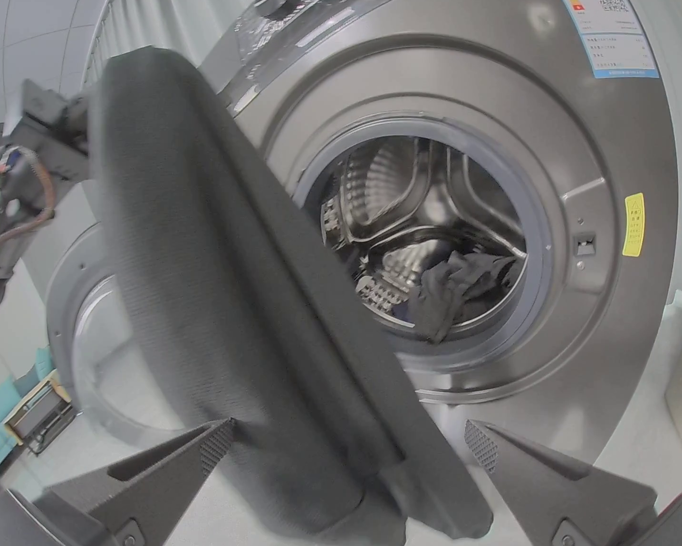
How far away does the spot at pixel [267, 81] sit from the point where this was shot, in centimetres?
Approximately 23.8 cm.
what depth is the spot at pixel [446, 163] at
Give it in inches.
Approximately 17.3 in.
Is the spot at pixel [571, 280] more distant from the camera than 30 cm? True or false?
False.
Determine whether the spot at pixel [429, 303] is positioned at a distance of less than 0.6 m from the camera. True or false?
True.
